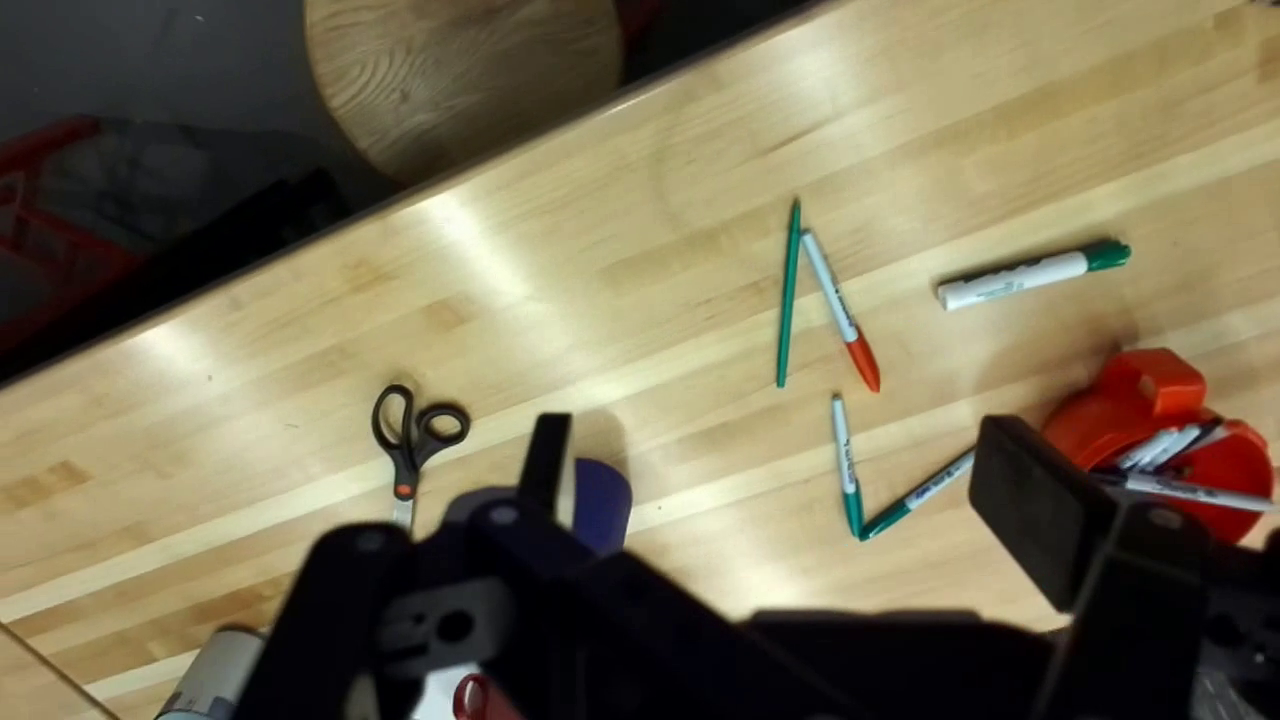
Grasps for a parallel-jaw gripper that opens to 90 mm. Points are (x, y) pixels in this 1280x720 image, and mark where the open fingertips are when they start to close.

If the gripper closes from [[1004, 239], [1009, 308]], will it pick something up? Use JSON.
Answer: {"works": true}

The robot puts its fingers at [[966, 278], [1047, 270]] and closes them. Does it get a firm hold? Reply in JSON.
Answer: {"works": false, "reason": "too_narrow"}

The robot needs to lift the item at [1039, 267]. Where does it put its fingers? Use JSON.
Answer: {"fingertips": [[1024, 246], [1029, 292]]}

